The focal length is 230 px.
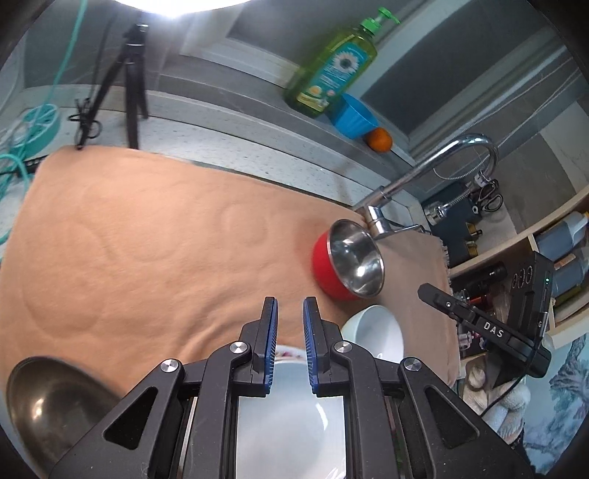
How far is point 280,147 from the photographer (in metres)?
0.425

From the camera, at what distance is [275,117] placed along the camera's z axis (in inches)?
14.64

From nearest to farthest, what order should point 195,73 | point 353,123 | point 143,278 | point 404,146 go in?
point 143,278
point 195,73
point 353,123
point 404,146

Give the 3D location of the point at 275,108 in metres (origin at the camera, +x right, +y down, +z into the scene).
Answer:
(-0.028, -0.244, 0.356)

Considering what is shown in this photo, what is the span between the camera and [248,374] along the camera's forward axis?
0.071m

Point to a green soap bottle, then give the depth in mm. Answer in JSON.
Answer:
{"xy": [331, 70], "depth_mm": 300}

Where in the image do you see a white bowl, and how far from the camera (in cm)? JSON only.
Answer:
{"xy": [376, 332], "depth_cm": 27.4}

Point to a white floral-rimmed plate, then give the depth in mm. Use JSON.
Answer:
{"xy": [295, 416], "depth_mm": 188}

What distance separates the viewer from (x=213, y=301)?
0.708 feet

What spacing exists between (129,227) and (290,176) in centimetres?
30.1

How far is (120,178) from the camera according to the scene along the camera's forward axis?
0.203 meters

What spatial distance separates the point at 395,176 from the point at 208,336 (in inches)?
22.91

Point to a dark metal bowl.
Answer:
[48,409]

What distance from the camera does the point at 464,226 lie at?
0.532m

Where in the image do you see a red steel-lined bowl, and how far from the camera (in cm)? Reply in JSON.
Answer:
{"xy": [350, 260], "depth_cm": 32.2}

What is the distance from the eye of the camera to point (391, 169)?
1.742 ft

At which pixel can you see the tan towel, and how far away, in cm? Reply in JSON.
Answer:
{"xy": [147, 240], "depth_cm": 20.2}

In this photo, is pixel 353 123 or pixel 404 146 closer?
pixel 353 123

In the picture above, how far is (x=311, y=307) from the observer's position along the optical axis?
0.368 feet

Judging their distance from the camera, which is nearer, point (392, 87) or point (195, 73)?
point (195, 73)

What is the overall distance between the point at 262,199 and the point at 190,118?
21.0 centimetres

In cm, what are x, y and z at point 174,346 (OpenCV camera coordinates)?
(-10.8, 9.5, 17.6)

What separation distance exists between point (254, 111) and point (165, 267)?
0.307 meters
